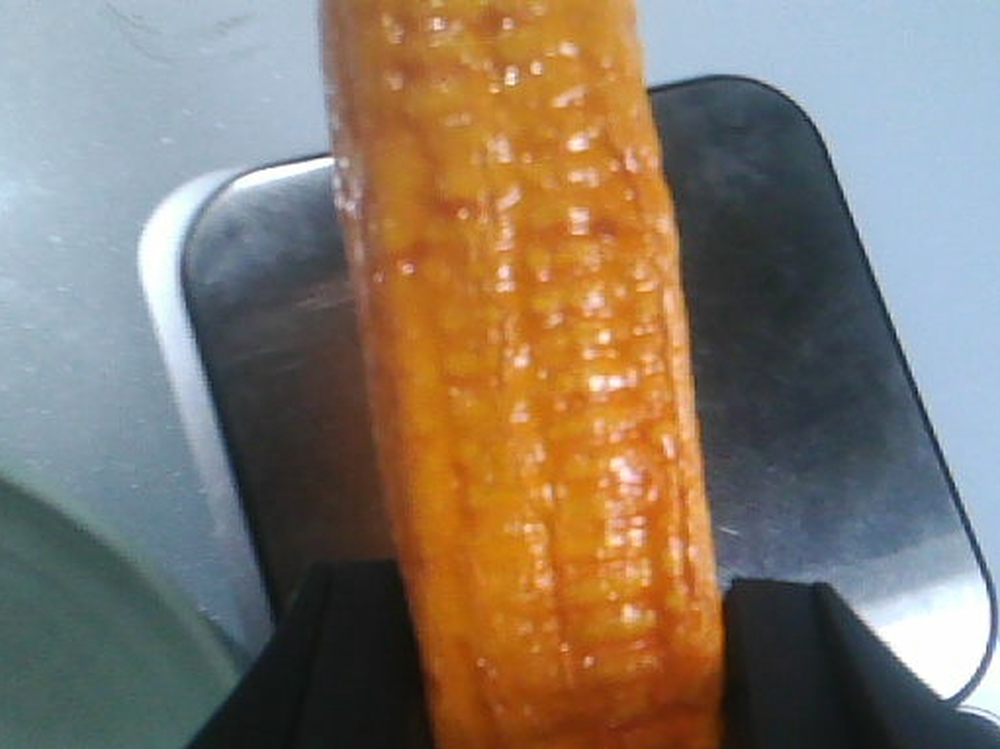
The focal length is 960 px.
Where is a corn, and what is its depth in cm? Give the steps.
Position in the image: (505, 210)
Opposite edges: (383, 473), (696, 424)
Apparent size = √((696 - 383)² + (473 - 424)²) = 317 px
Physical size ≈ 3.2 cm
Depth = focal length · physical size / apparent size = 960 · 3.2 / 317 = 9.7 cm
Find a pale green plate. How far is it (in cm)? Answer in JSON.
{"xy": [85, 669], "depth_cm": 17.7}
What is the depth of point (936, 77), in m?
0.275
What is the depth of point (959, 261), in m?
0.264
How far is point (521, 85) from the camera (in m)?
0.091
